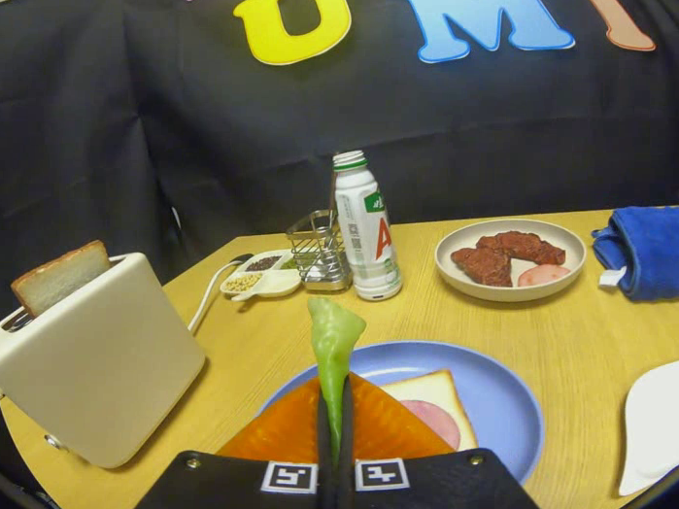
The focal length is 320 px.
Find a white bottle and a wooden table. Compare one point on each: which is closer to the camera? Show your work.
White bottle: pixel (365, 229), depth: about 37.4 cm
Wooden table: pixel (577, 336), depth: about 24.2 cm
Comparison: 24.2 < 37.4
Closer: wooden table
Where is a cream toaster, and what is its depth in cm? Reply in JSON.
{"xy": [101, 359], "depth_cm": 19.9}
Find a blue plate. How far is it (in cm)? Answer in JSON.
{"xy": [498, 394], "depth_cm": 19.9}
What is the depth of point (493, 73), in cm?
51.1
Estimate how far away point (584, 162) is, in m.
0.512
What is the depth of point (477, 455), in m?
0.063
